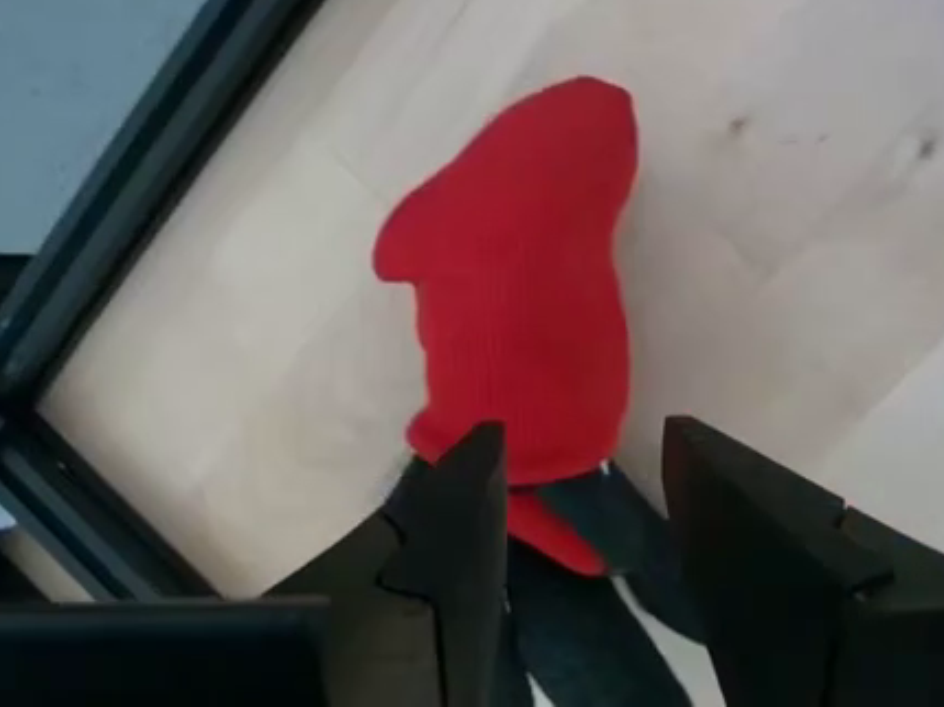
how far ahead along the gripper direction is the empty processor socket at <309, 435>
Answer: I'd need a view that shows the empty processor socket, and this one doesn't.
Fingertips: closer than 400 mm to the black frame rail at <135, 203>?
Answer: yes
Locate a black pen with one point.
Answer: No black pen in view, so I can't say.
